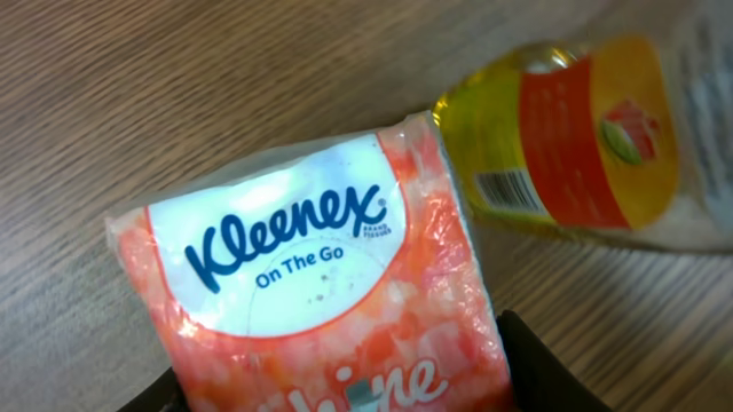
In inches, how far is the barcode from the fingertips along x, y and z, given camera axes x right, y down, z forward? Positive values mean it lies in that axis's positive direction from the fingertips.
(1.8, -1.6, 0.9)
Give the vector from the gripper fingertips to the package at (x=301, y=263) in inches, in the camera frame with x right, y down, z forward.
(-0.3, -1.0, -1.6)
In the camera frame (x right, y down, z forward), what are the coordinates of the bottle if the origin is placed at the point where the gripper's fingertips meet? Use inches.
(1.9, -2.0, -0.6)
